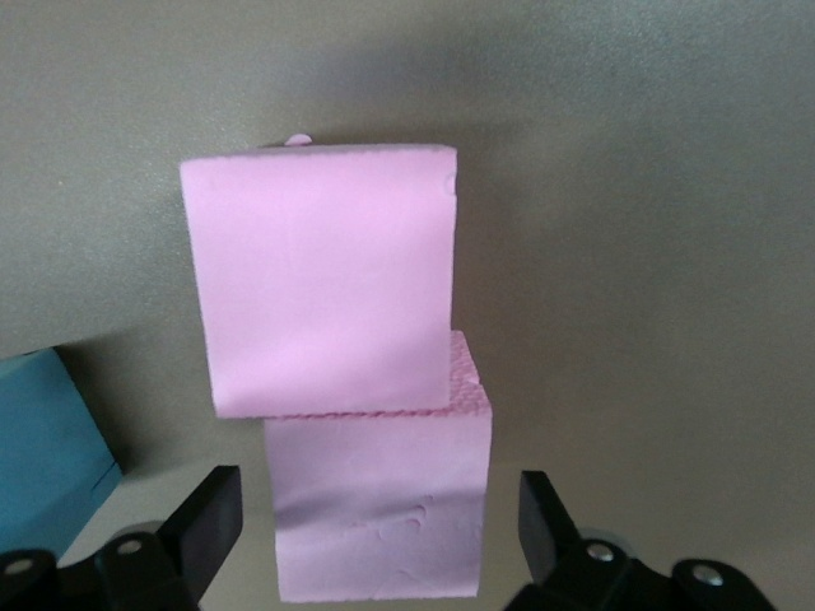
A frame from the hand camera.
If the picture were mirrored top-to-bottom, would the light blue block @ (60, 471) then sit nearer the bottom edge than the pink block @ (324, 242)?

no

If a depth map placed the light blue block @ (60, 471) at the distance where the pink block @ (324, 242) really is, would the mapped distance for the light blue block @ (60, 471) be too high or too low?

too low

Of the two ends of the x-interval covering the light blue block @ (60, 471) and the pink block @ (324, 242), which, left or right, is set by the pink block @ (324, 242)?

right

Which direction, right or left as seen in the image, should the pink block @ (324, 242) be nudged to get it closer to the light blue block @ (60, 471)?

left

